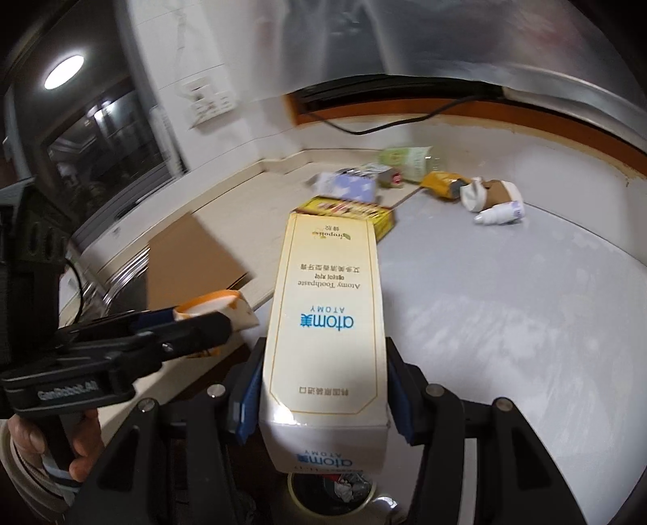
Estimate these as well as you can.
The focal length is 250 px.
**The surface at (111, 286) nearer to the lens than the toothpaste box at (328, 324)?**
no

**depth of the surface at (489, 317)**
17.7 cm

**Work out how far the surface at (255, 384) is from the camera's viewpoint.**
8.5 cm

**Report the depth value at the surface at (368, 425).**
7.7 cm

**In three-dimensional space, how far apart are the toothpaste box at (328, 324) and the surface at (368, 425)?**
4.4 cm

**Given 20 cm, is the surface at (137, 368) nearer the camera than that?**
yes

